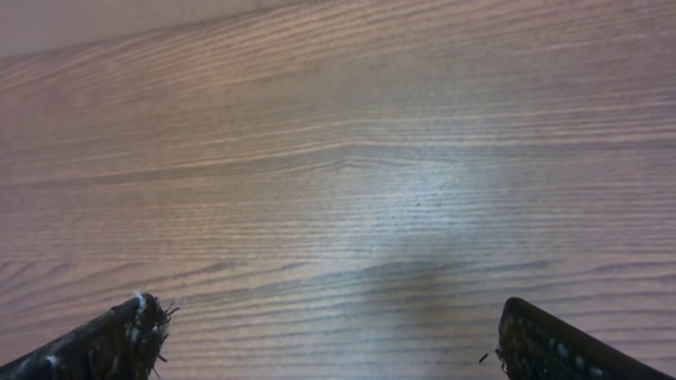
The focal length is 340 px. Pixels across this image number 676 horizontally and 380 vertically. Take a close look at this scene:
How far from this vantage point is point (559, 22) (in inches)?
11.11

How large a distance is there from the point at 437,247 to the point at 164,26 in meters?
0.37

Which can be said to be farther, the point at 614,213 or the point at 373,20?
the point at 373,20

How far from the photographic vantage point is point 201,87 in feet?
1.17

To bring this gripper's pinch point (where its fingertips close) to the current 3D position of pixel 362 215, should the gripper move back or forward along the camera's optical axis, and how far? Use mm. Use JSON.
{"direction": "forward", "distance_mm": 198}

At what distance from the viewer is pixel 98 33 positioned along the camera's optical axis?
391 mm

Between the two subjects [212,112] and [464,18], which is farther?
[212,112]

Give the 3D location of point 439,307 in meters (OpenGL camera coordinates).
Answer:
(0.082, -0.093, -0.266)

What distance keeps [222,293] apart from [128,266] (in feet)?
0.35

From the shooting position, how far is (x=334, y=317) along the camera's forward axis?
11.14 inches

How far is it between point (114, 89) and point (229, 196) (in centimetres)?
20.0

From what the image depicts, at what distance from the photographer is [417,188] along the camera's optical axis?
0.29 metres

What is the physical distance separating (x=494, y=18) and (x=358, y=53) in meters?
0.12

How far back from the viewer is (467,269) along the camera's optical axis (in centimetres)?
26.6

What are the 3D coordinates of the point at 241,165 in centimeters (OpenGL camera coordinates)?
(-9.0, 2.2, -32.8)

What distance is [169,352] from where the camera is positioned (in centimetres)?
31.2

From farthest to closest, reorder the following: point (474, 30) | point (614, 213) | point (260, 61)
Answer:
point (260, 61) → point (474, 30) → point (614, 213)

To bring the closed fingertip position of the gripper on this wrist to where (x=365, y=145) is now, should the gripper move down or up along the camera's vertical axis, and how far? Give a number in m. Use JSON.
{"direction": "up", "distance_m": 0.073}

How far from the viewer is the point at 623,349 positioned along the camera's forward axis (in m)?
0.23

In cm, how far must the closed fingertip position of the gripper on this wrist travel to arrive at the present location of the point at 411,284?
19.4

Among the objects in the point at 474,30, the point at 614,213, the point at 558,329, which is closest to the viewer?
the point at 558,329

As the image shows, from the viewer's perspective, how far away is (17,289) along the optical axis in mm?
364

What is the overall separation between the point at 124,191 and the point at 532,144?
0.39m

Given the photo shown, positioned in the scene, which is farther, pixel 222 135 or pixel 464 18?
pixel 222 135

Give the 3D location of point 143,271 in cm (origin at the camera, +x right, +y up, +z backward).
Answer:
(-18.8, -8.2, -33.3)

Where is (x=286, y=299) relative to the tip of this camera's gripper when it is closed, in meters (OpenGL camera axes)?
(-0.041, -0.061, -0.200)

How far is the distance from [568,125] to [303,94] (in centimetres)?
22.5
